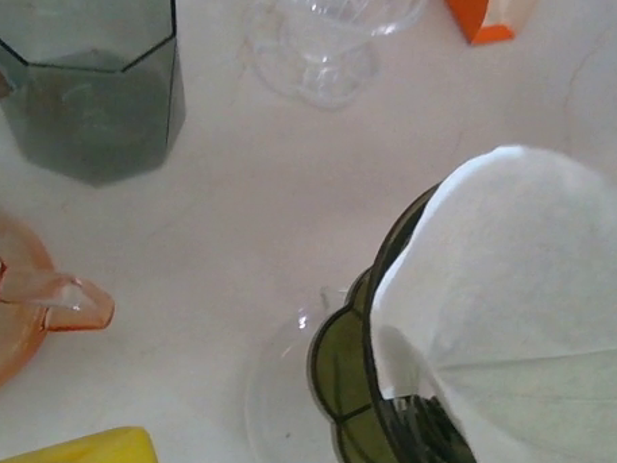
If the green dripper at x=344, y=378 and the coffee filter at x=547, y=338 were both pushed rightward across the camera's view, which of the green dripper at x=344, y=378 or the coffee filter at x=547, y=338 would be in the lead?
The coffee filter
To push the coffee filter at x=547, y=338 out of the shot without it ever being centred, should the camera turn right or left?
Left
